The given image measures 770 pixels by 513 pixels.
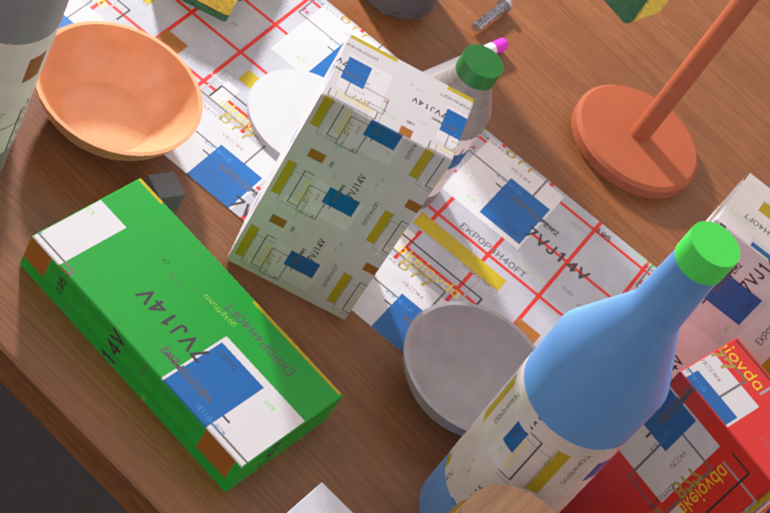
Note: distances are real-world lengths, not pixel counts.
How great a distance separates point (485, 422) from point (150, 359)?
206 millimetres

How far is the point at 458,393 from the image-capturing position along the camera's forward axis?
1.246 metres

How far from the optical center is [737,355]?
113.0 cm

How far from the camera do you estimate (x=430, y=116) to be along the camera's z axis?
3.741ft

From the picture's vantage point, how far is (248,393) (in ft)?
3.745

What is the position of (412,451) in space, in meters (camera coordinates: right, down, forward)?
(0.018, 0.127, 1.207)

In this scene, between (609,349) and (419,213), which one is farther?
(419,213)

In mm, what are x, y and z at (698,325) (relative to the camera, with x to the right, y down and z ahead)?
(202, 44, 1198)

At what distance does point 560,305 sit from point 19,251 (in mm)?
395

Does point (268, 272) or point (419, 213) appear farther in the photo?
point (419, 213)

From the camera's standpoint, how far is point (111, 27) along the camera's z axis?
1.276m

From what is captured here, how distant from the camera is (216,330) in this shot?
116.0 centimetres

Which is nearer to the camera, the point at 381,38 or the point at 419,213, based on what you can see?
the point at 419,213

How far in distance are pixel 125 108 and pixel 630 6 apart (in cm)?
35.1

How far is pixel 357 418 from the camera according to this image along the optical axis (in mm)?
1205

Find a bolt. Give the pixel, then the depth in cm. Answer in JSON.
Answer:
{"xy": [492, 14], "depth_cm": 149.0}

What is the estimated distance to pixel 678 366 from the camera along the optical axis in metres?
1.225

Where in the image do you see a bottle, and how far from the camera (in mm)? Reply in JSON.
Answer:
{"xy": [585, 385], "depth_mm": 1034}

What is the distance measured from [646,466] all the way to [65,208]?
409 mm
